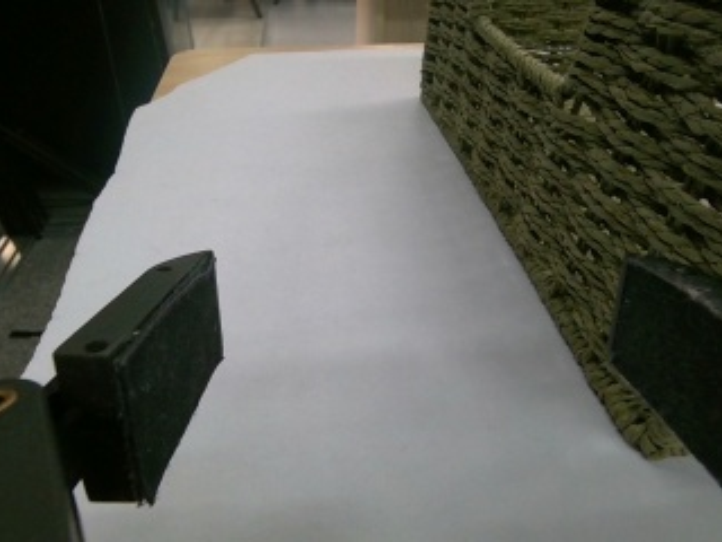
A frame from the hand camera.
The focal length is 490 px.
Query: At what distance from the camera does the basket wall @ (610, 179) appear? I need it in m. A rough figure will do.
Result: About 0.15 metres from the camera.
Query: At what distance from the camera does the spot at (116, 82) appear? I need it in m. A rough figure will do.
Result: About 1.18 metres from the camera.
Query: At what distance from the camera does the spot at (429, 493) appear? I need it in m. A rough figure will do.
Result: About 0.14 metres from the camera.
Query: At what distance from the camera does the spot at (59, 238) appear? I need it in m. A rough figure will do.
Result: About 1.28 metres from the camera.
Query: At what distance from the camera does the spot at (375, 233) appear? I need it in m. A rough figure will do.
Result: About 0.23 metres from the camera.
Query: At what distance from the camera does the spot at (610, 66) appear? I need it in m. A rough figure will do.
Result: About 0.14 metres from the camera.
